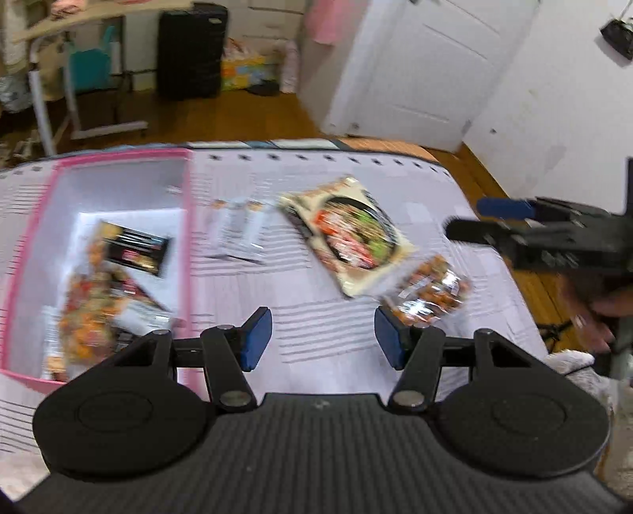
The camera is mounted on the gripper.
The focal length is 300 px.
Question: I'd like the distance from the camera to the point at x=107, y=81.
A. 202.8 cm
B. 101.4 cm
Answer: B.

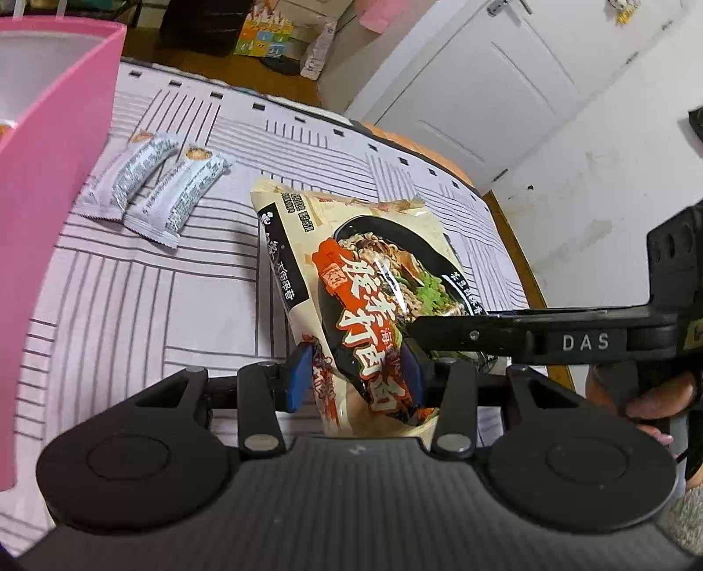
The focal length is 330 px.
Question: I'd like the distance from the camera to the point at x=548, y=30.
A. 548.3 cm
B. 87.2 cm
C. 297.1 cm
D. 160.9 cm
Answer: B.

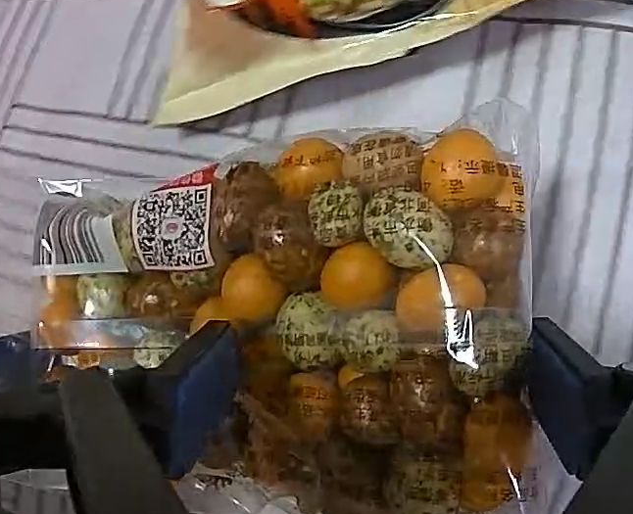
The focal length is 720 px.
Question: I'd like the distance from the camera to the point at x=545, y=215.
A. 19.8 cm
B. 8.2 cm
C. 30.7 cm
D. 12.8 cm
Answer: A.

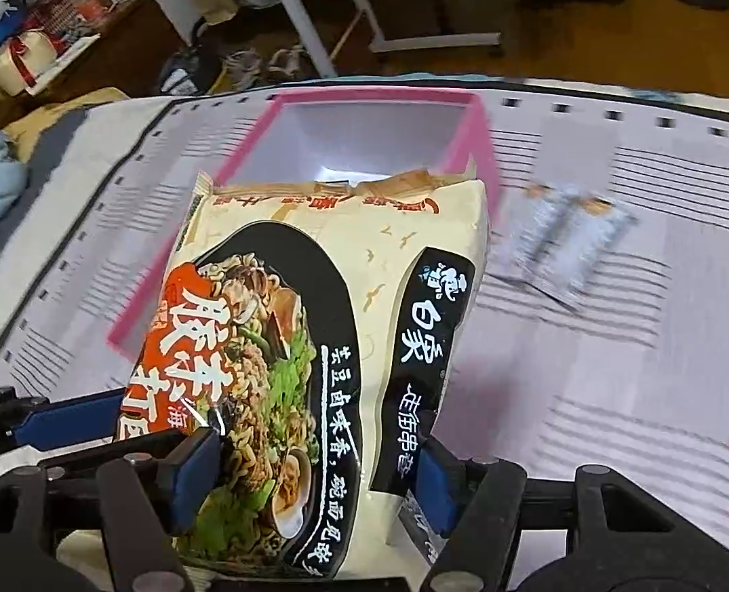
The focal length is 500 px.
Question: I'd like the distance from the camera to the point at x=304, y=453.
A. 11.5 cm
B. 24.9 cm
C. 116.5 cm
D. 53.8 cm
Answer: A.

